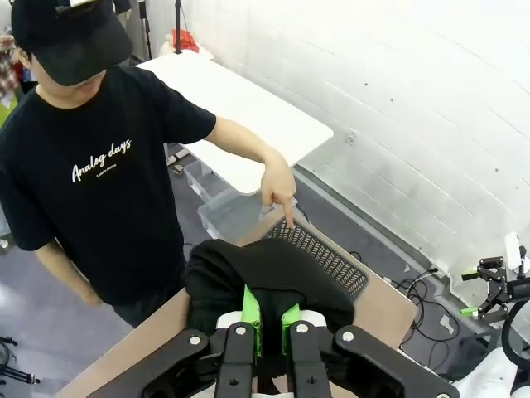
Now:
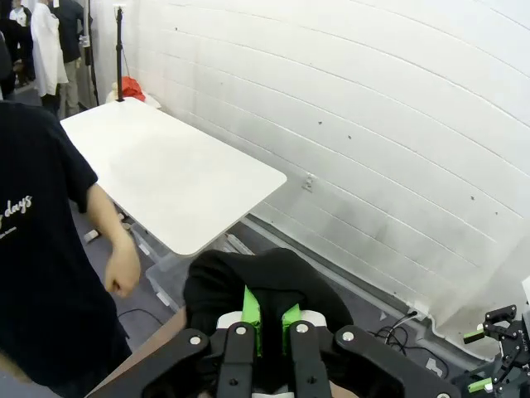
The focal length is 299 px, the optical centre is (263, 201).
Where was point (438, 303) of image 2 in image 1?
[457, 264]
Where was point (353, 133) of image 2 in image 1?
[395, 97]
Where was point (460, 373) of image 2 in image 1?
[470, 334]
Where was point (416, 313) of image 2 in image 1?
[437, 270]
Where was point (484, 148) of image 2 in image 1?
[511, 127]
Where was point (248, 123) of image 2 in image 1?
[298, 79]
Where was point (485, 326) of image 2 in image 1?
[478, 268]
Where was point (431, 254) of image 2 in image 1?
[456, 216]
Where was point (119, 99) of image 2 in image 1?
[177, 51]
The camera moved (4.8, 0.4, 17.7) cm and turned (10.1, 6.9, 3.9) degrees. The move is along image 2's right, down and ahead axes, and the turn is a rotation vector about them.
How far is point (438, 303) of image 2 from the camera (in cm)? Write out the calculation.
Same point in image 1: (457, 264)
Lens distortion: too large to triangulate
Depth by eye: about 158.4 cm
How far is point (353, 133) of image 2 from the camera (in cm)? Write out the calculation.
Same point in image 1: (395, 97)
Lens distortion: too large to triangulate
Depth by eye: about 146.4 cm
